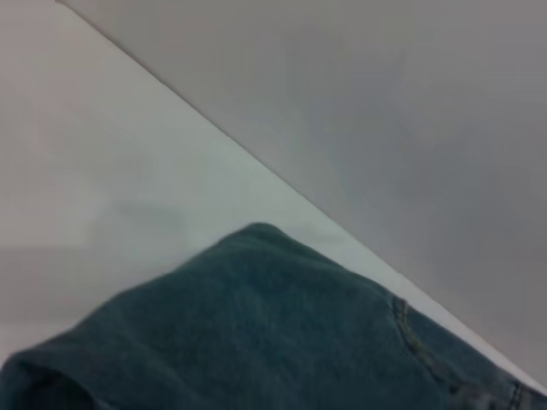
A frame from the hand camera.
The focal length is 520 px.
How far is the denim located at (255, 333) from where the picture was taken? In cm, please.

28.9 cm.

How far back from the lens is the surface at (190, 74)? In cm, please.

It's about 49.8 cm away.

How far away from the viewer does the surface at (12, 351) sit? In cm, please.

26.8 cm.

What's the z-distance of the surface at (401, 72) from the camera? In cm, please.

I'd say 34.3 cm.

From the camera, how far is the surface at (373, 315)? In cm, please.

Maybe 32.5 cm.

